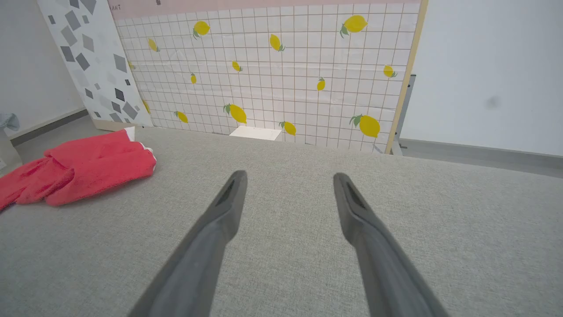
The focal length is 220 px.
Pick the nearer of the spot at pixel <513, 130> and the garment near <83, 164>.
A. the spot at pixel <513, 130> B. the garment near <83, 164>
B. the garment near <83, 164>
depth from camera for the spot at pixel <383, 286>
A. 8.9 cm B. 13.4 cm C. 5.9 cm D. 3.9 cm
C. 5.9 cm
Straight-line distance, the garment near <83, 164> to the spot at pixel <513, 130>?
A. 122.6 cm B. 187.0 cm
A. 122.6 cm
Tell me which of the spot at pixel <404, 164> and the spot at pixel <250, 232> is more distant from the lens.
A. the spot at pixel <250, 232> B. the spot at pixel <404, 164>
B. the spot at pixel <404, 164>
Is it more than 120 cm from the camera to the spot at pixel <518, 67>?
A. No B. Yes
A. No
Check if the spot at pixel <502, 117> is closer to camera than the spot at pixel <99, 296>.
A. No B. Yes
A. No
